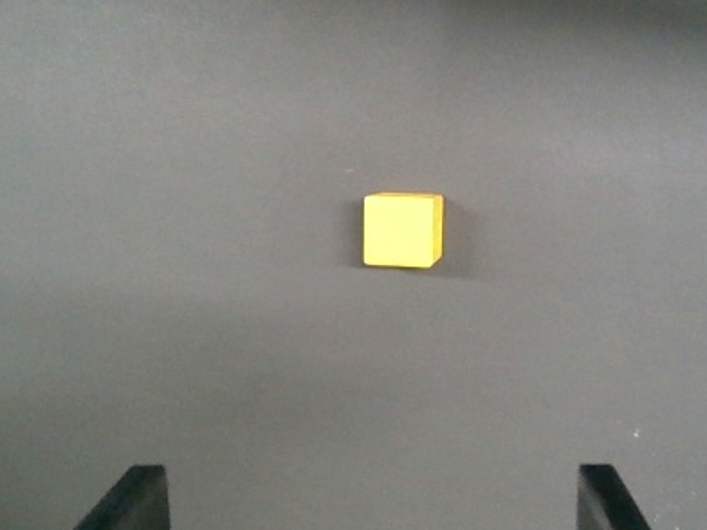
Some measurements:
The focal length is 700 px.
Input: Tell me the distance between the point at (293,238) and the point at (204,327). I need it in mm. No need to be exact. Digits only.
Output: 104
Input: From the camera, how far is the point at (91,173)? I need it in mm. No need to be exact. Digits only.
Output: 572
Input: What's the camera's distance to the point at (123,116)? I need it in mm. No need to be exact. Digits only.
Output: 561
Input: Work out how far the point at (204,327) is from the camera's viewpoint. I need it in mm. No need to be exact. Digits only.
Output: 577
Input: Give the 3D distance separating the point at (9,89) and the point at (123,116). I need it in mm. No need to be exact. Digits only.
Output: 96
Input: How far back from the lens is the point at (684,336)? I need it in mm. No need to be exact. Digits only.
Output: 522
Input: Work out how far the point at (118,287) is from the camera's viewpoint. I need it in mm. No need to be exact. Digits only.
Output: 583
